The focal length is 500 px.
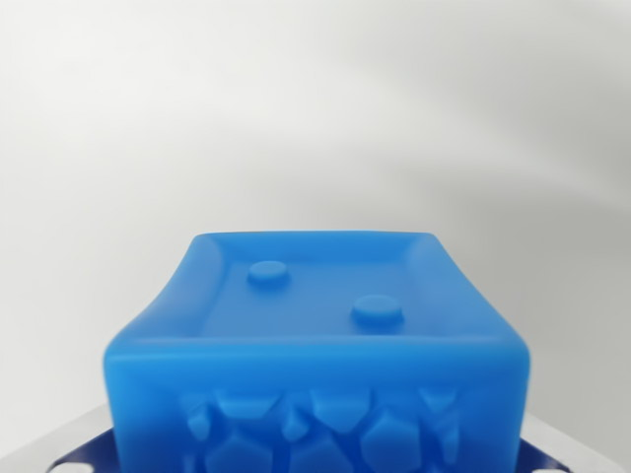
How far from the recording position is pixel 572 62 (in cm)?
22.9

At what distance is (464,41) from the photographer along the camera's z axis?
0.743ft

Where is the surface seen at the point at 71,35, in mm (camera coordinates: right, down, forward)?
(-113, -91, 226)

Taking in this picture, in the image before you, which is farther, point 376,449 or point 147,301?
point 147,301

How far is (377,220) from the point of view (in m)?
0.25

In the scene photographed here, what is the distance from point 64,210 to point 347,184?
140 millimetres

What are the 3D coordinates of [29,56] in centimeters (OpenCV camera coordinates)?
(-13.3, -8.2, 22.8)

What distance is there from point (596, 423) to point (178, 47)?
0.966 feet

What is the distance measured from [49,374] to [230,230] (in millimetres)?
130

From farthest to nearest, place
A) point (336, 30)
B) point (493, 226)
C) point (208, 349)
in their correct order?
point (493, 226), point (336, 30), point (208, 349)

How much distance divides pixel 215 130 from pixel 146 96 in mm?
35

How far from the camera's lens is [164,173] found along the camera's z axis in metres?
0.24

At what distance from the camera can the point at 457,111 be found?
235mm

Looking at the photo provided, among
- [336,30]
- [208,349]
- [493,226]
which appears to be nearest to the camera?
[208,349]

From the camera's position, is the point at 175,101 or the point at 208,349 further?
the point at 175,101

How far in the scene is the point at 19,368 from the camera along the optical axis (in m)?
0.27

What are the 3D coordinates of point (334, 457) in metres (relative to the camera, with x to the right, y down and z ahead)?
(0.002, 0.032, 0.072)

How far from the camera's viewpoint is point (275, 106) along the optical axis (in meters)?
0.23

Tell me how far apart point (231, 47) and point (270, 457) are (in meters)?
0.20

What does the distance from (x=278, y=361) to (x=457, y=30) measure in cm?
20.3

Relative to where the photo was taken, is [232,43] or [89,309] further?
[89,309]

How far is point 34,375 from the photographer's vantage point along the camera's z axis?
273 millimetres

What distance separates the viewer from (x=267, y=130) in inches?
9.33
